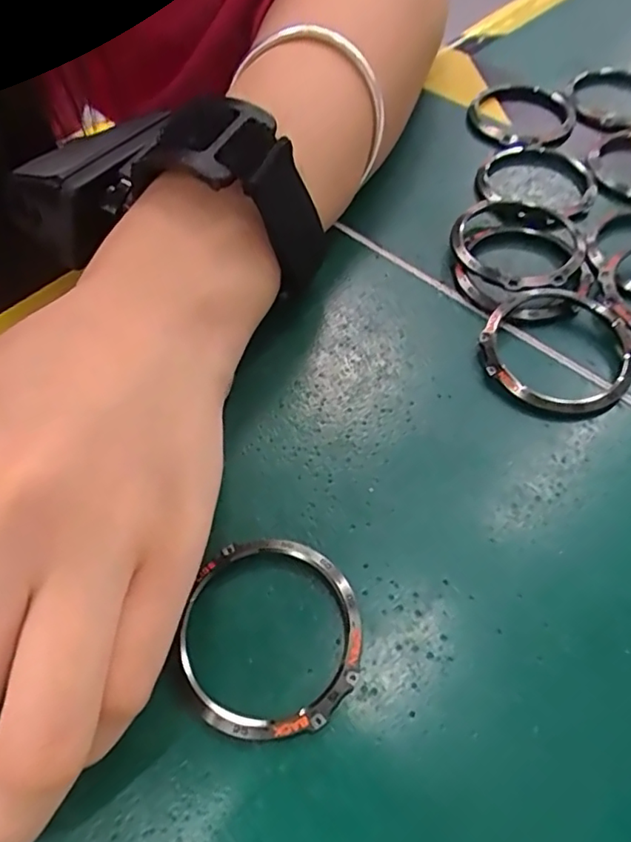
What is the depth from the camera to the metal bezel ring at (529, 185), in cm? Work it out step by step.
Edges: (478, 168), (596, 195)
Real span parallel to the image plane ≈ 5.0 cm
Span in the image = √((596 − 478)² + (195 − 168)²) = 121 px
Focal length ≈ 570 px
Depth = focal length × real span / span in the image = 570 × 5.0 / 121 = 23.6 cm
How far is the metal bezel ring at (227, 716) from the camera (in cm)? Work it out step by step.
Edges: (268, 539), (268, 741)
Real span parallel to the image plane ≈ 5.0 cm
Span in the image = 741 − 539 = 202 px
Depth = focal length × real span / span in the image = 570 × 5.0 / 202 = 14.1 cm
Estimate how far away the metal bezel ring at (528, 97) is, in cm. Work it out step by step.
Edges: (467, 117), (575, 114)
Real span parallel to the image plane ≈ 4.9 cm
Span in the image = √((575 − 467)² + (117 − 114)²) = 108 px
Depth = focal length × real span / span in the image = 570 × 4.9 / 108 = 25.9 cm
